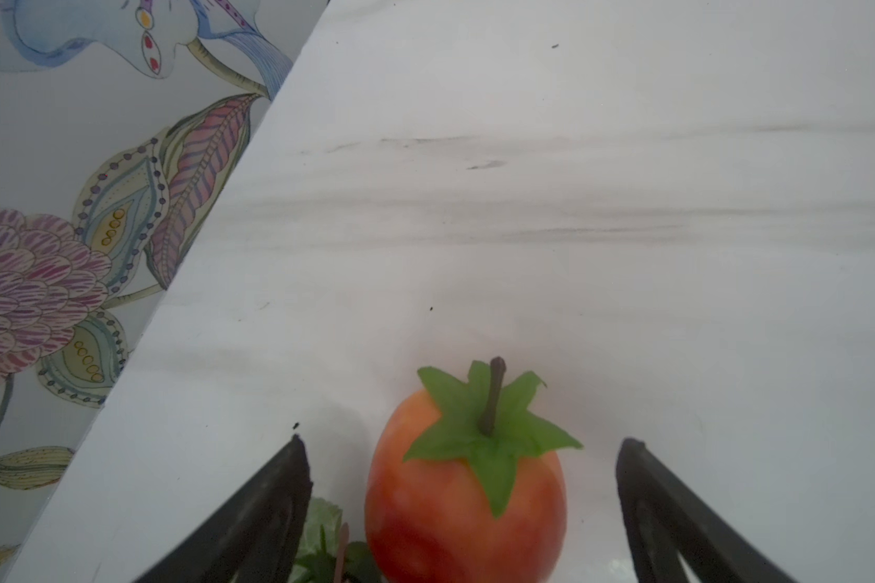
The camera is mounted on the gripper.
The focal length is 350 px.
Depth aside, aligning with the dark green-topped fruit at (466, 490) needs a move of 0.1 cm right and 0.3 cm down.
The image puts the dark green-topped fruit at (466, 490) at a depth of 9.1 cm.
